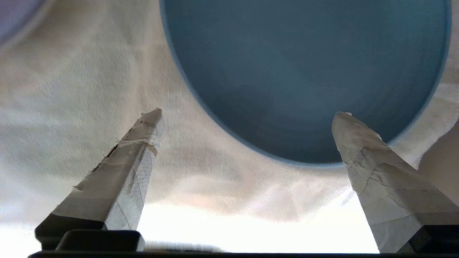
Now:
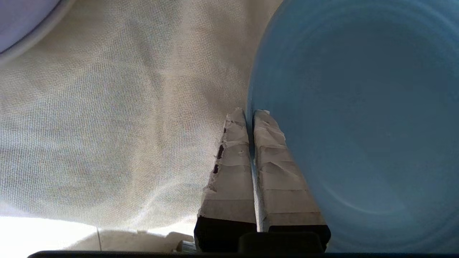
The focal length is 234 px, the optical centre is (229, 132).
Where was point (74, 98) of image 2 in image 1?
[70, 79]
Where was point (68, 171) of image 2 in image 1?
[71, 146]
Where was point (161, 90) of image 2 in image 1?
[145, 66]
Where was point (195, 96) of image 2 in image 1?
[176, 68]
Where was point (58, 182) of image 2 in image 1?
[64, 156]
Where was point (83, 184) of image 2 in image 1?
[86, 157]
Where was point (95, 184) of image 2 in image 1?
[96, 157]
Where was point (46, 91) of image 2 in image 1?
[44, 75]
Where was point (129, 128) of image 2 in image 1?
[121, 103]
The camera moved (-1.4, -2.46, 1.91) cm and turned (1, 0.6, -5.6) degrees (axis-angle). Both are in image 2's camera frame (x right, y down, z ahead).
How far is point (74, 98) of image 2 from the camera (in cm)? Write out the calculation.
Match in image 1: (70, 79)
Lens distortion: small
Without the rotation = (70, 79) rotated by (-1, -0.6, 5.6) degrees = (73, 68)
Parallax in y = 68 − 98 = -30 px
Pixels from centre = 68 − 132 = -64 px
Depth = (focal length × move down − pixels from centre × move ahead) / parallax = (234 × (-2.46) − (-64) × 1.91) / (-30) = (-575.64 − (-122.24)) / (-30) = -453.4 / (-30) = 15.1 cm
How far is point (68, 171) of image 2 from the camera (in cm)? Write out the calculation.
Match in image 1: (71, 146)
Lens distortion: small
Without the rotation = (71, 146) rotated by (-1, -0.6, 5.6) degrees = (66, 134)
Parallax in y = 134 − 171 = -37 px
Pixels from centre = 134 − 132 = 2 px
Depth = (focal length × move down − pixels from centre × move ahead) / parallax = (234 × (-2.46) − 2 × 1.91) / (-37) = (-575.64 − 3.82) / (-37) = -579.46 / (-37) = 15.7 cm
